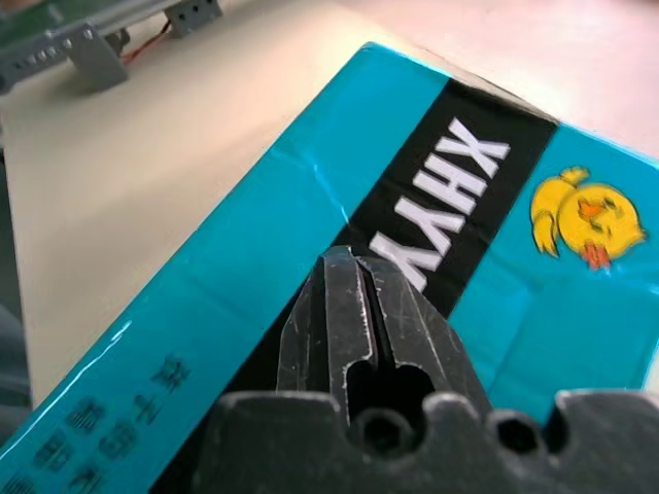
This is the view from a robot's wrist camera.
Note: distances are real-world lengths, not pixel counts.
- Distance from the spot at pixel (529, 43) to the spot at pixel (526, 179)?
- 23.7 cm
- closer to camera: the spot at pixel (108, 368) or the spot at pixel (425, 453)?
- the spot at pixel (425, 453)
- The spot at pixel (469, 325) and the spot at pixel (308, 136): which one is nearer to the camera?
- the spot at pixel (469, 325)
- How far away from the viewer does the spot at pixel (526, 179) sit?
- 15.3 cm
- distance the spot at pixel (249, 232) and the spot at pixel (308, 136)
- 4.7 cm
- Between the spot at pixel (529, 43) and the spot at pixel (249, 232), which is at greater depth?
- the spot at pixel (529, 43)
